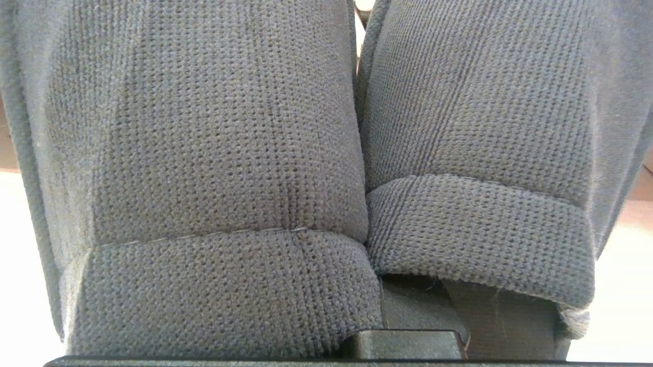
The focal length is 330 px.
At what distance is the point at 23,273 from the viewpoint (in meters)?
0.755

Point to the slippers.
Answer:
(326, 153)
